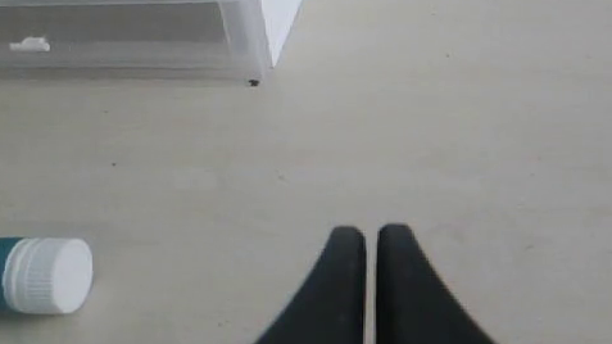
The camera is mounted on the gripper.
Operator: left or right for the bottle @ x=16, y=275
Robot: left
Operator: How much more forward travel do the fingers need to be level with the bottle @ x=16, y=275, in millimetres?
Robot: 167
